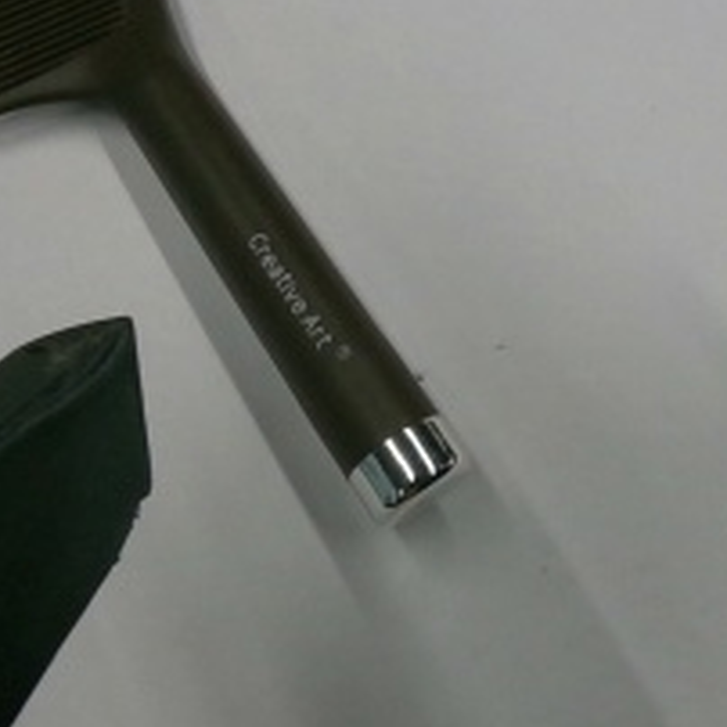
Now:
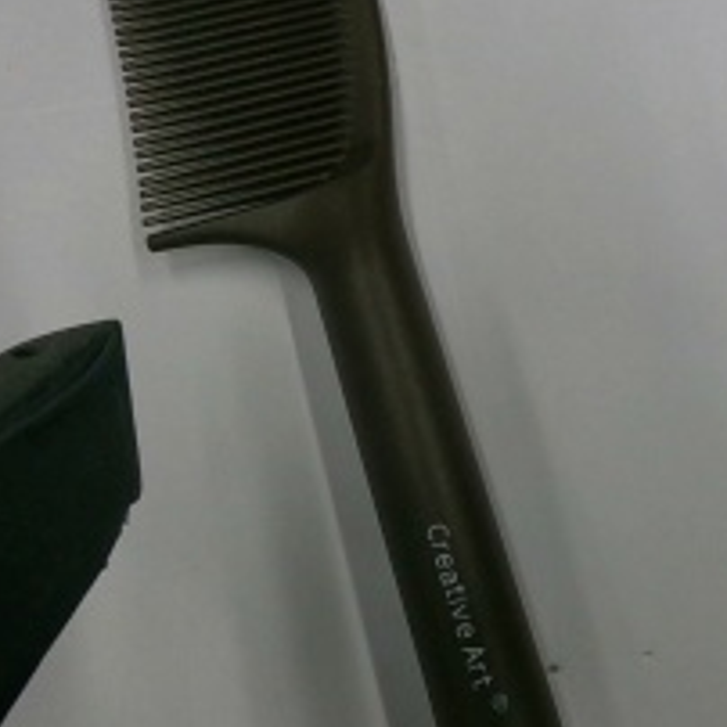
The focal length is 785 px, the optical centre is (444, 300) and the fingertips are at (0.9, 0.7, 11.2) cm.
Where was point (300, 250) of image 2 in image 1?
[102, 90]
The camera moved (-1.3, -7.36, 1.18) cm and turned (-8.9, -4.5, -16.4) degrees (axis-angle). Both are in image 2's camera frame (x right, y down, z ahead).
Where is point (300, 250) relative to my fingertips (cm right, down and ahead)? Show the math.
Match in image 1: (102, 90)
Lens distortion: small
Without the rotation = (102, 90) rotated by (8.9, 4.5, 16.4) degrees = (246, -123)
Disparity in y = -123 - 250 = -373 px
Pixels from centre = -123 - 300 = -423 px
Depth = (focal length · move down - pixels from centre · move ahead) / disparity = (785 · (-7.36) - (-423) · 1.18) / (-373) = (-5777.6 - (-499.14)) / (-373) = -5278.46 / (-373) = 14.2 cm
Right of the camera = (x - centre x) · depth / focal length = (300 - 444) · 14.2 / 785 = -2.6 cm
Down from the camera = (y - centre y) · depth / focal length = (250 - 300) · 14.2 / 785 = -0.9 cm
Offset = (right, down, depth) - fingertips = (-2.6, -0.9, 14.2) - (0.9, 0.7, 11.2) = (-3.5, -1.6, 3.0) cm
Between the fingers? no
